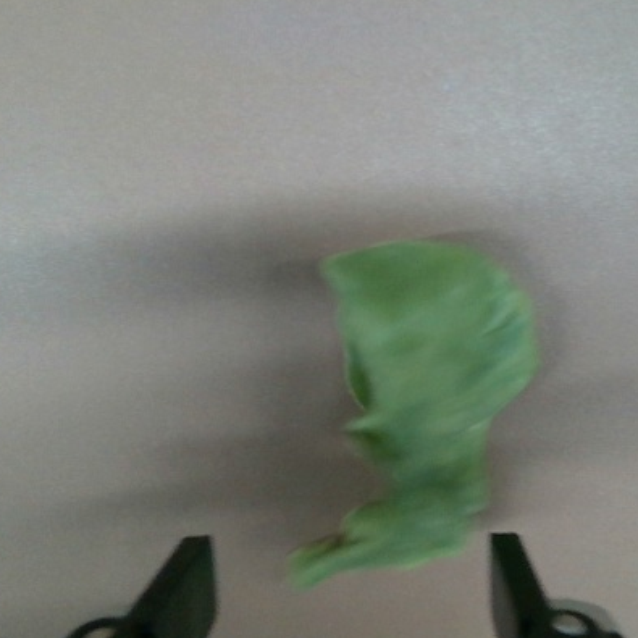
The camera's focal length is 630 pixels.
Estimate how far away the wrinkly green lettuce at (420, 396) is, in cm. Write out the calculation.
Physical span: about 10.6 cm
Endpoints: (402, 565), (437, 242)
Apparent span = sqrt((437 - 402)^2 + (565 - 242)^2) = 325 px
Distance = focal length * physical span / apparent span = 630 * 10.6 / 325 = 20.5 cm
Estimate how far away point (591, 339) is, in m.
0.21
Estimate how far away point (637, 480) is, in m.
0.22
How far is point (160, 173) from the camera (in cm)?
20.8
